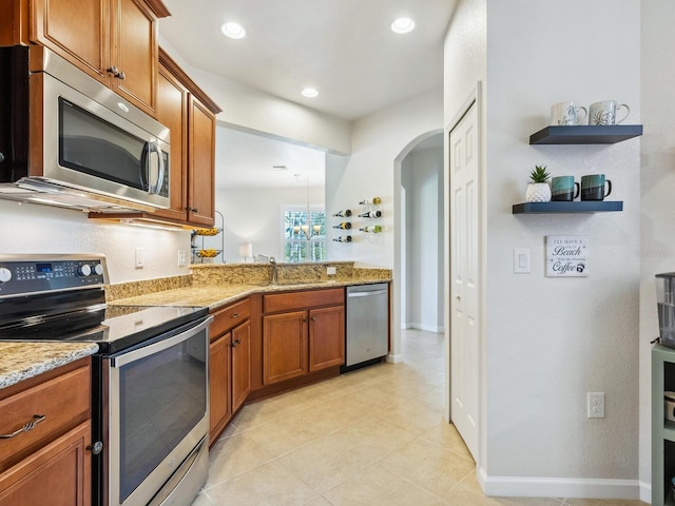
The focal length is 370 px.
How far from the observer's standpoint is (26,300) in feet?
4.91

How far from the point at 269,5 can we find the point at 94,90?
1.40 meters

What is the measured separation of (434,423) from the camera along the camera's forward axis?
2.51 meters

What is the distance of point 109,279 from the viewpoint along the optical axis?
6.61 feet

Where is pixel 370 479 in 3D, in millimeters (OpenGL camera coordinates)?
(169, -1151, -1901)

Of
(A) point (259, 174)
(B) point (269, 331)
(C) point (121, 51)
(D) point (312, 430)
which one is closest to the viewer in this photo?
(C) point (121, 51)

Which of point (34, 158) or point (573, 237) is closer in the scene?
point (34, 158)

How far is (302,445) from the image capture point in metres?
2.23

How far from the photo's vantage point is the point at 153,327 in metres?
1.42

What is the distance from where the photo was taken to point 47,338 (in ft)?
4.01

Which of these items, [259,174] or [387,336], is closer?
[387,336]

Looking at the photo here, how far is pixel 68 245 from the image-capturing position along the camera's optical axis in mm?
1853

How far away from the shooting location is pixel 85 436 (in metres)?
1.12

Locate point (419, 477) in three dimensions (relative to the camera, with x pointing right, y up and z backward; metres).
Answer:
(0.42, -1.15, -1.91)

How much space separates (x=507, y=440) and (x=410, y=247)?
13.0ft

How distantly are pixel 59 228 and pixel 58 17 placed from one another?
0.94 metres

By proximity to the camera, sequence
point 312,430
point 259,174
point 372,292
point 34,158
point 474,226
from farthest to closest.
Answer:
1. point 259,174
2. point 372,292
3. point 312,430
4. point 474,226
5. point 34,158

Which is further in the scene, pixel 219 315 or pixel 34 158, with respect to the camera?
pixel 219 315

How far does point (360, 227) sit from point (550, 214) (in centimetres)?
261

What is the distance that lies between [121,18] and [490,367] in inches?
91.1

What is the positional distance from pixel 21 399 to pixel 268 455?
1.49m

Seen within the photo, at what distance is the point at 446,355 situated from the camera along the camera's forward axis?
2.53 meters

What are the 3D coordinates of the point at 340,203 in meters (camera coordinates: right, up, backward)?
(0.03, 0.60, -4.54)
